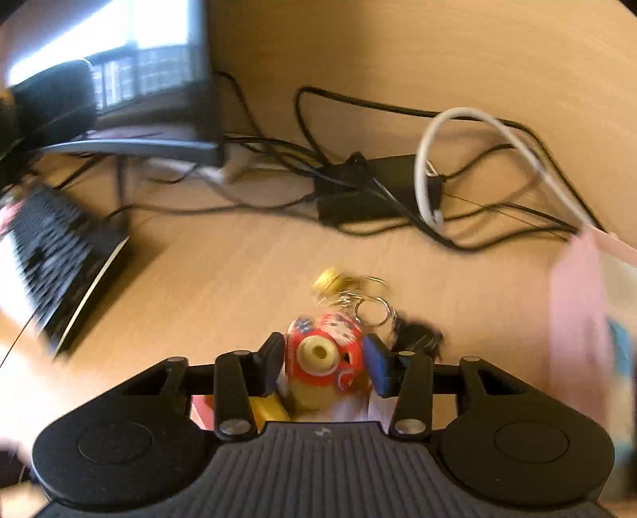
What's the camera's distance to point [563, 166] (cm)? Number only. 18
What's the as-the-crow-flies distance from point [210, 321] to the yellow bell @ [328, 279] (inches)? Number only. 4
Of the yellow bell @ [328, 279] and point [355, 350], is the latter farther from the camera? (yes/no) No.
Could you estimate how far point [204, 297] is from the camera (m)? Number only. 0.22
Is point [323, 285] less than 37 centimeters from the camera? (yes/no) Yes.
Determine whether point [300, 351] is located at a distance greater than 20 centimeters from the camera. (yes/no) No.
